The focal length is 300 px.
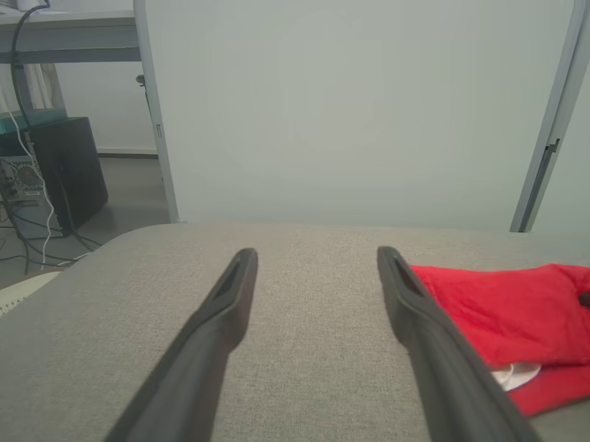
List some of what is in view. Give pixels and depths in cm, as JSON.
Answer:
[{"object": "garment", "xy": [519, 313], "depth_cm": 24.5}]

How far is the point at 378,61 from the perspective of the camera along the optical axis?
70.6 centimetres

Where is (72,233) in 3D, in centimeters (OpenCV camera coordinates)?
(-97.1, 5.7, 137.9)

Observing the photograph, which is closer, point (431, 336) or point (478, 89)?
point (431, 336)

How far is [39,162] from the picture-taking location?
1163 mm

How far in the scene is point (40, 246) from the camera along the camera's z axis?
1.34 meters

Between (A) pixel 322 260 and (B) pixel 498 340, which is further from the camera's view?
(A) pixel 322 260

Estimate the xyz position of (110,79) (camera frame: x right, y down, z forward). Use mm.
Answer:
(-1684, -1299, 2913)

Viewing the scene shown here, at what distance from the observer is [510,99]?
70.1cm

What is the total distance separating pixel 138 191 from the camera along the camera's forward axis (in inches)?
91.30

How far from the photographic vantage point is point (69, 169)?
1346 millimetres

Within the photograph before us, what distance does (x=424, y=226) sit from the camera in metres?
0.83

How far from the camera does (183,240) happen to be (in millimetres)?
494

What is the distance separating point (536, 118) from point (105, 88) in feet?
11.18

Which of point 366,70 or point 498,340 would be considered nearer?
point 498,340

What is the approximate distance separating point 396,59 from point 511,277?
60.9cm

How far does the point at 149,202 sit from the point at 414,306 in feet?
7.40

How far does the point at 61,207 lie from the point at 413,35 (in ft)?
4.72
